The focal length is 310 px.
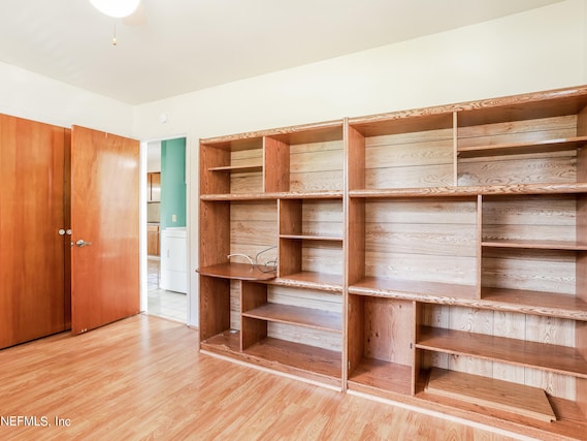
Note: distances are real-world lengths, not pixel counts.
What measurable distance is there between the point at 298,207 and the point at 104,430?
1954 millimetres

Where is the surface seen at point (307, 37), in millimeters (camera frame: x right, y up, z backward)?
(108, 1380, -2365)

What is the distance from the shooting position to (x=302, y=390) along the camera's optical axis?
7.34 feet

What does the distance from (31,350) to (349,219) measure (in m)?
3.06

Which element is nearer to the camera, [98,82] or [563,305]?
[563,305]

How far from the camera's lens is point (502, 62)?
210 cm

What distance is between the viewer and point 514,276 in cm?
204

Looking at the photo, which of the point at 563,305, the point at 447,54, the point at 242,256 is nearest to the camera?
the point at 563,305

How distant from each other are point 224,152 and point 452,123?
1.98 meters

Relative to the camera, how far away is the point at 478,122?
209 centimetres

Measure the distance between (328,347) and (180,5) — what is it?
9.08 ft

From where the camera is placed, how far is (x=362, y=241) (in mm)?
2421

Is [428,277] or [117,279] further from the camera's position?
[117,279]

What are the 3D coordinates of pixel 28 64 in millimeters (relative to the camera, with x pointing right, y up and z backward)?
(-2412, 1415, -2813)

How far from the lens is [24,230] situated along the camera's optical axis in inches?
115

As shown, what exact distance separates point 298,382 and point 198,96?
2.95 meters

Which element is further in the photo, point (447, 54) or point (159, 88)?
point (159, 88)

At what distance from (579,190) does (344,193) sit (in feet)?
4.10

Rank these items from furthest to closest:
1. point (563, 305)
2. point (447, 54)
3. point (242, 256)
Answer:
point (242, 256) → point (447, 54) → point (563, 305)

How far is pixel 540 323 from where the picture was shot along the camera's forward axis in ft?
6.53

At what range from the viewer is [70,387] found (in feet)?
7.25

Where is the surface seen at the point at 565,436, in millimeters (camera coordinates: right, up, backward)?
(1436, -1138, -1667)

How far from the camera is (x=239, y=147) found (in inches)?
116
